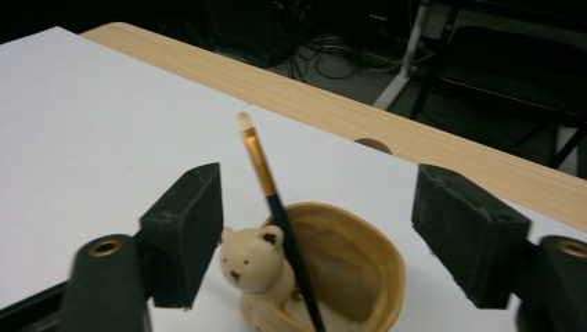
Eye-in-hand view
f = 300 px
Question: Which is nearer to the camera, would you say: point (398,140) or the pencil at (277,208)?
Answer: The pencil at (277,208).

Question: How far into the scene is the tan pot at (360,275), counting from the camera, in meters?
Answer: 0.179 m.

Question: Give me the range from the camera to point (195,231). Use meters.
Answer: 0.074 m.

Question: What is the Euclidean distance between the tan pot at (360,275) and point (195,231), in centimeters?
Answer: 13.3 cm.

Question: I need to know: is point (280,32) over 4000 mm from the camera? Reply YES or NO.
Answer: NO.

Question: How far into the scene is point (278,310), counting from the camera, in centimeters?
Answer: 12.8 cm.

